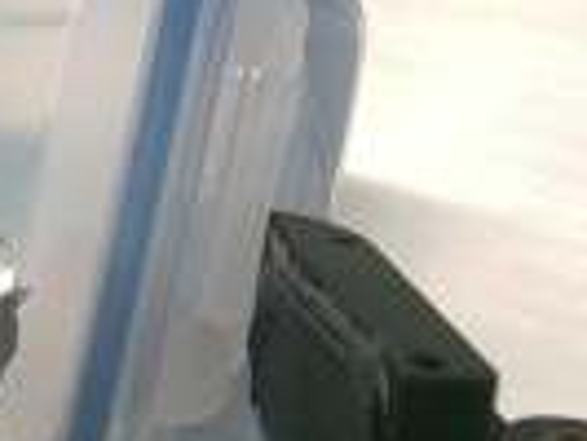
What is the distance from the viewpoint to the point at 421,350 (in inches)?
3.18

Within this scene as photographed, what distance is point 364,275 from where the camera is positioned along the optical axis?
0.314ft

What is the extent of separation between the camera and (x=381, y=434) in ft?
0.257

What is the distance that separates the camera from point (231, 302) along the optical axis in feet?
0.496

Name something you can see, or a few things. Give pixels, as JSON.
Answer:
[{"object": "container", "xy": [37, 41]}]
